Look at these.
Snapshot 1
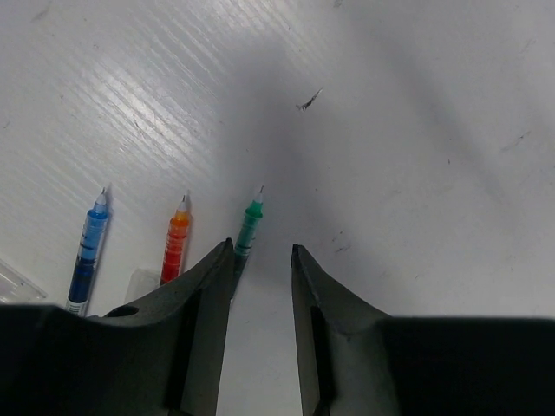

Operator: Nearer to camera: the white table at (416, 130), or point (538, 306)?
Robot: The white table at (416, 130)
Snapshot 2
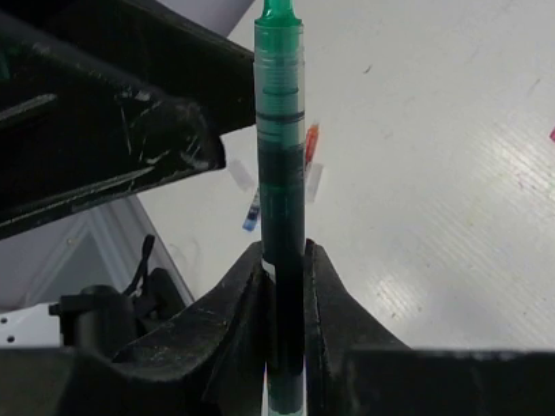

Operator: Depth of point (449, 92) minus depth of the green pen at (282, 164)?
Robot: 357 mm
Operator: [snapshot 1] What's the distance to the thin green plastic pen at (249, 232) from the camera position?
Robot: 173 mm
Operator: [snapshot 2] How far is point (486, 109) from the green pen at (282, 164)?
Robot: 383 mm
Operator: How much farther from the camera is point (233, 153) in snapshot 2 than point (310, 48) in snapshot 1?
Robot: 475 mm
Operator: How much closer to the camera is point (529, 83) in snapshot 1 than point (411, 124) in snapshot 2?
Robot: 325 mm
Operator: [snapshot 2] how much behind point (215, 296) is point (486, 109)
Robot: 333 mm
